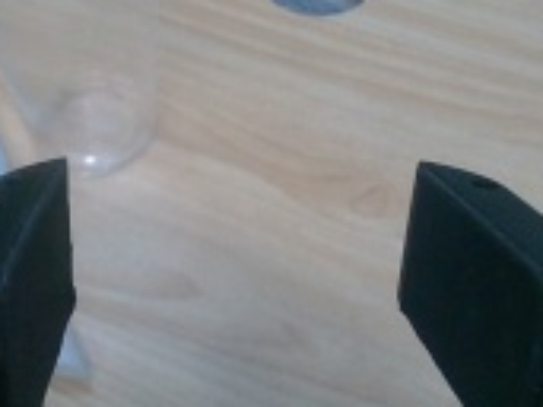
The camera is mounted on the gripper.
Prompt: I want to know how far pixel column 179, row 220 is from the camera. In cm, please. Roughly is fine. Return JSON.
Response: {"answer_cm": 24}

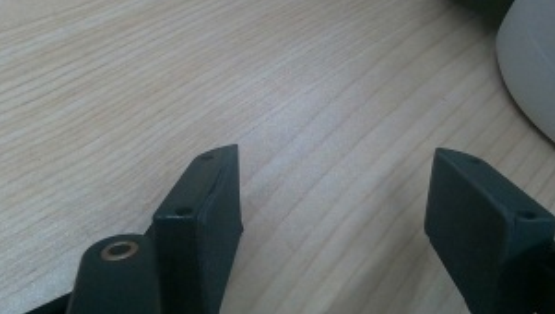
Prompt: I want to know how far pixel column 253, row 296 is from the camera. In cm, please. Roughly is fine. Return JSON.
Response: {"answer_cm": 10}

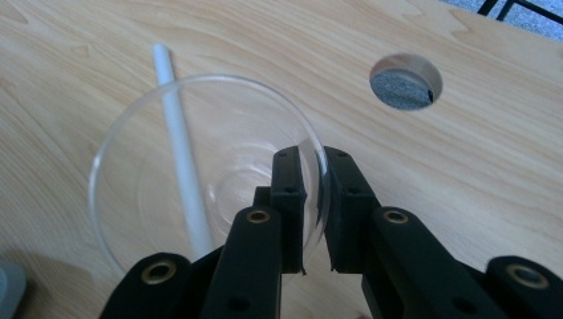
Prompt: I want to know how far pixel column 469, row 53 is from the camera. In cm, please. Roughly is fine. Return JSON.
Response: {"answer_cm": 21}

